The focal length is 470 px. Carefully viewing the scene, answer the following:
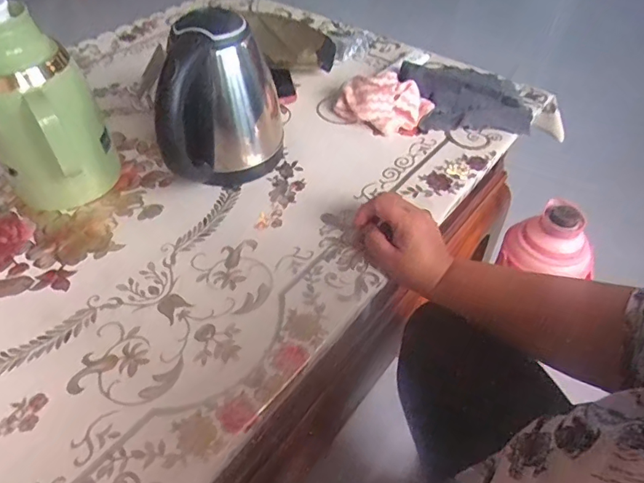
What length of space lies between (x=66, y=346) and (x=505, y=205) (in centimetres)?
83.0

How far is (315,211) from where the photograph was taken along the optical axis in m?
0.614

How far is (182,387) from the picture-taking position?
0.443m

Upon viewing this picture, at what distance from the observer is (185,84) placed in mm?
514

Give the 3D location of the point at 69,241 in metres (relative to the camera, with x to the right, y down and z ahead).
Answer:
(-0.301, 0.000, 0.563)

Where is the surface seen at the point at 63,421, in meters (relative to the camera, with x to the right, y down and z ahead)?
(-0.229, 0.160, 0.417)

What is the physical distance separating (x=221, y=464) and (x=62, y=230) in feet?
1.157

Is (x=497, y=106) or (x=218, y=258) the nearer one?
(x=218, y=258)

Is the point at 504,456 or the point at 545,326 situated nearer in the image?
the point at 504,456

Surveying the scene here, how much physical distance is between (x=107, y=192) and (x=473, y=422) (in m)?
0.558

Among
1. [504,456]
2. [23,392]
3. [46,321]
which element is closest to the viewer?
[504,456]

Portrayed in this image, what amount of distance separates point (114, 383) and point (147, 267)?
5.59 inches

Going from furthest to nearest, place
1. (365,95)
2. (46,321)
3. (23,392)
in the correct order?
1. (365,95)
2. (46,321)
3. (23,392)

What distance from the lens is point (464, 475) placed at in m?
0.395

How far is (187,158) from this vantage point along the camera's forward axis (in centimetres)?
55.7

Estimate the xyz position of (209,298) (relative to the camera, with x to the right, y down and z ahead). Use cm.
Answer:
(-12.2, 6.2, 51.4)

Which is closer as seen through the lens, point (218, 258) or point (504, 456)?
point (504, 456)

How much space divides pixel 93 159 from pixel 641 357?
61.4 cm

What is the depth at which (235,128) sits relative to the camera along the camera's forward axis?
0.615 metres

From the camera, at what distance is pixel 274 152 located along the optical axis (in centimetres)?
66.7

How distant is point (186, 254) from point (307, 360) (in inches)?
7.83

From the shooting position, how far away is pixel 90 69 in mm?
861

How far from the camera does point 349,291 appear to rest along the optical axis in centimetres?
52.1
